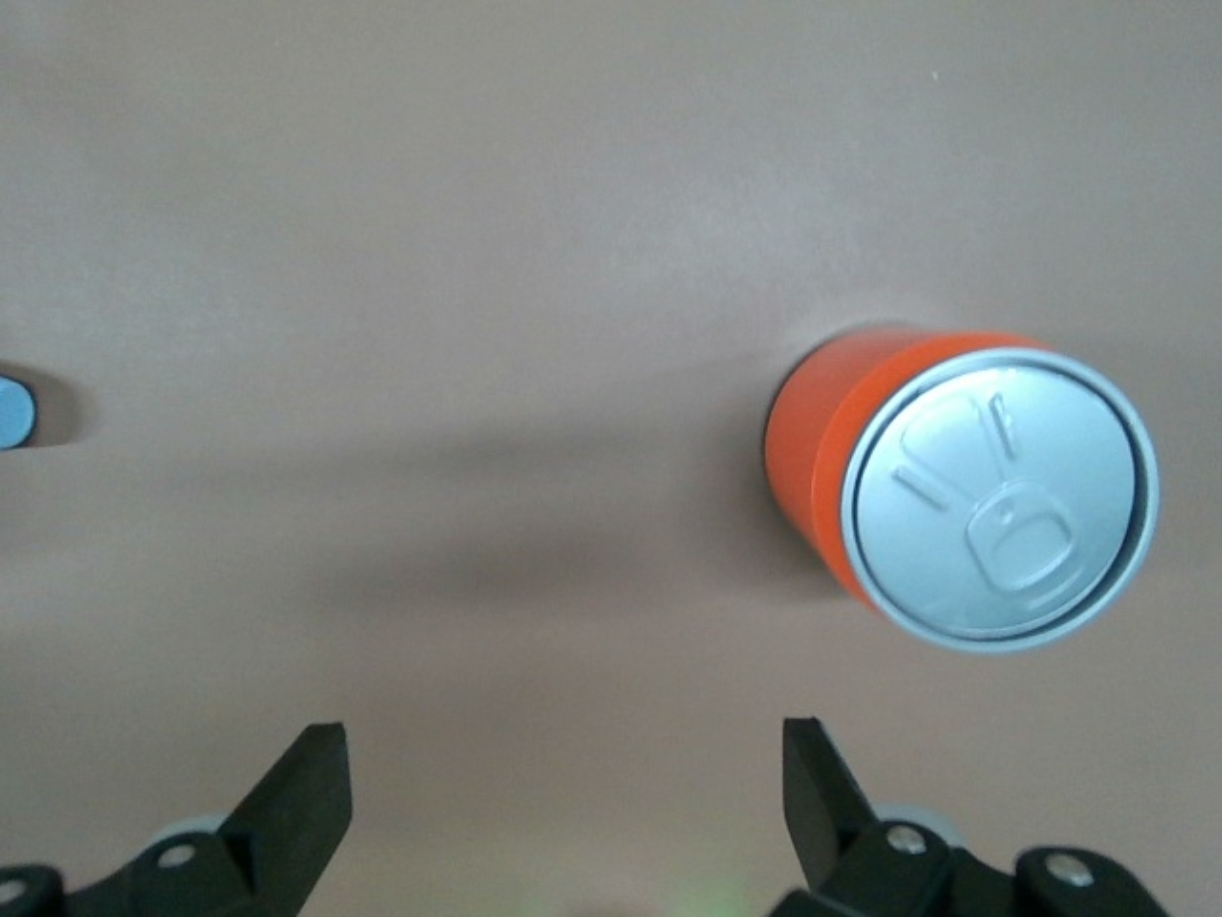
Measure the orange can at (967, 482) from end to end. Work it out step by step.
Actual size ~ 24.3 cm
Opposite edges: (782, 390), (1137, 568)
Size in the image = sqrt((1137 - 782)**2 + (568 - 390)**2) = 397 px
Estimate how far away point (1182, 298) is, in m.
0.557
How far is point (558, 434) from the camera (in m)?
0.597
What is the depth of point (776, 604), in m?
0.617
